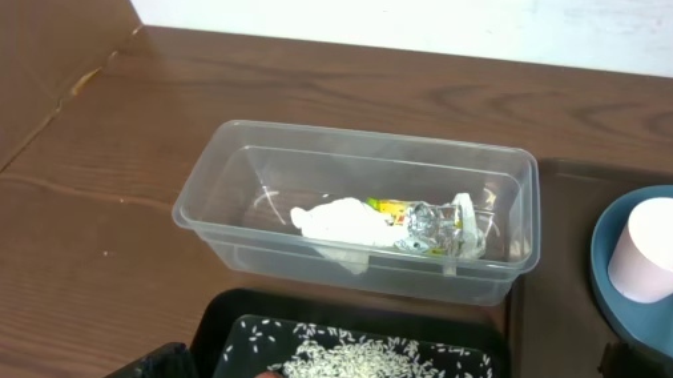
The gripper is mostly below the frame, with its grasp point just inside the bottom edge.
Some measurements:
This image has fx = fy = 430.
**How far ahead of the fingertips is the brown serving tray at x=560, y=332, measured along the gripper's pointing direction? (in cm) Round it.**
24 centimeters

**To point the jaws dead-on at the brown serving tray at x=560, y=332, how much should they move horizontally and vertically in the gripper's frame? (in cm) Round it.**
Right: 15 centimeters, then down: 21 centimeters

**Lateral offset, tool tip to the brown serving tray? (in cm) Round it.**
Right: 15 centimeters

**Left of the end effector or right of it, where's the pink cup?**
Right

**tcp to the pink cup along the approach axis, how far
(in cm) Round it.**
26 centimeters

